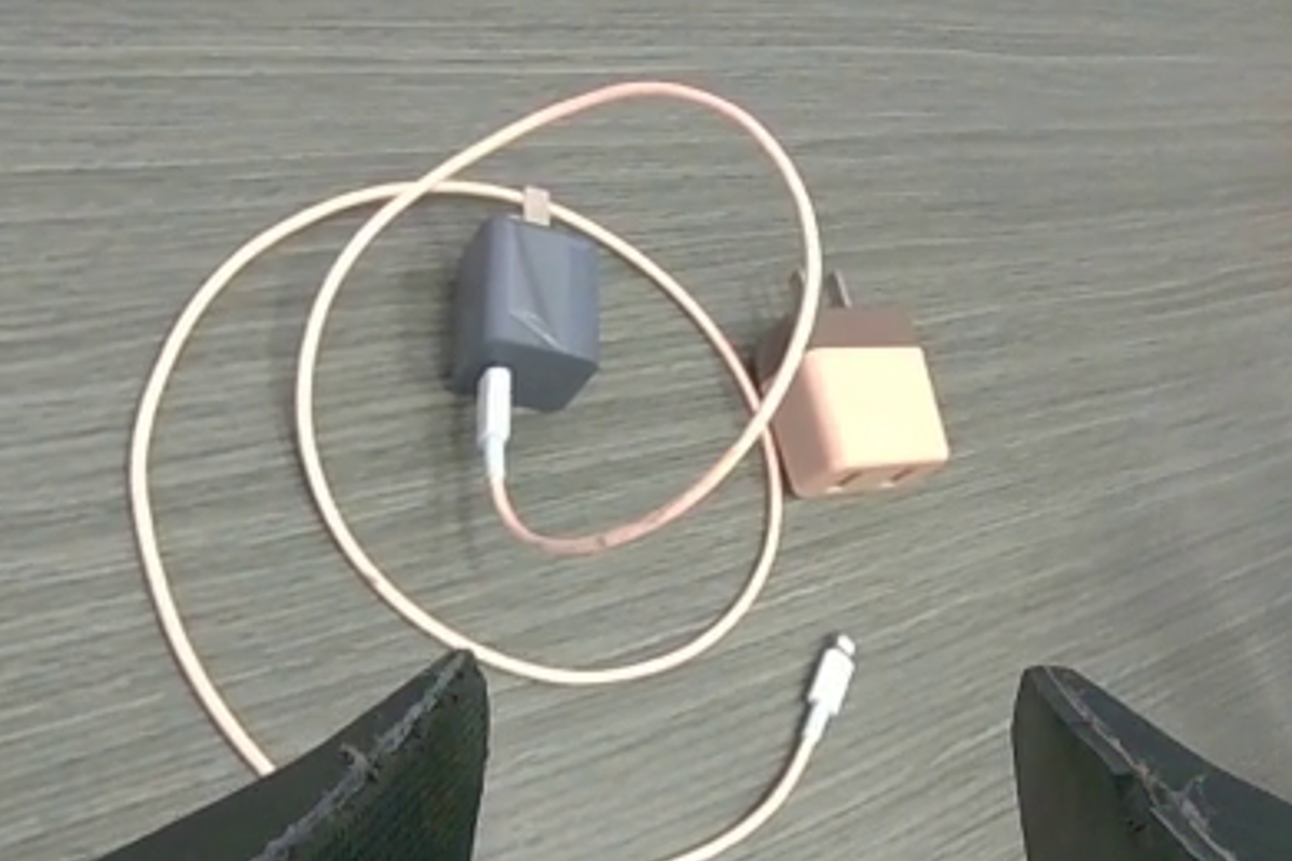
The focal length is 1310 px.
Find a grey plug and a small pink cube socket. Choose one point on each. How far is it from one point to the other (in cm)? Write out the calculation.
Grey plug: at (525, 316), depth: about 28.8 cm
Small pink cube socket: at (866, 402), depth: about 33.5 cm
Gap across the image: about 7.9 cm
Depth gap = 33.5 - 28.8 = 4.7 cm
Distance = sqrt(gap across the image^2 + depth gap^2) = sqrt(7.9^2 + 4.7^2) = 9.2 cm
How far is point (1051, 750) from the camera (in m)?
0.131
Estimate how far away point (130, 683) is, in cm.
24.6
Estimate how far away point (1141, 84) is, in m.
0.507
